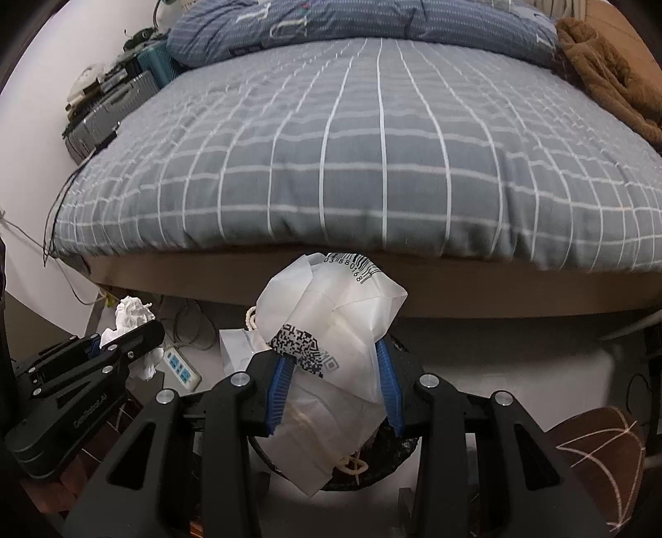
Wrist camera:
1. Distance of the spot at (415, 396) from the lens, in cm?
7.0 centimeters from the camera.
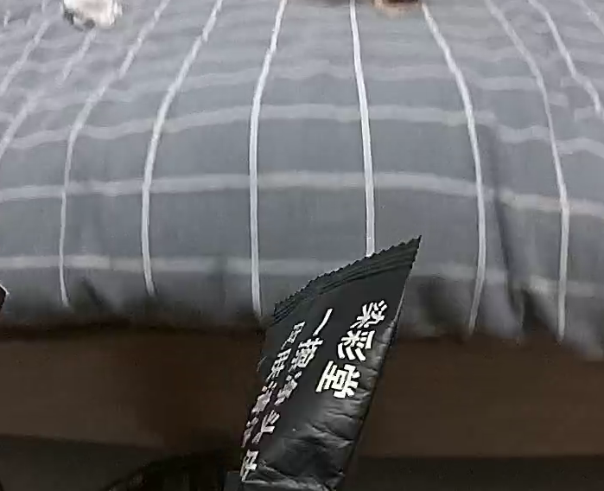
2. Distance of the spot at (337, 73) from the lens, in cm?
26.2 centimeters from the camera.
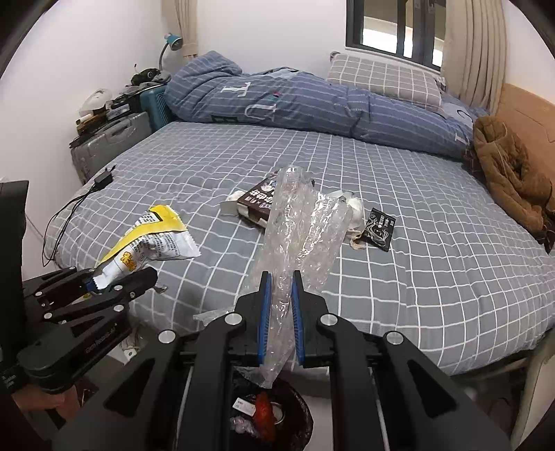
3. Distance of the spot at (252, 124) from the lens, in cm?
92.5 centimeters from the camera.
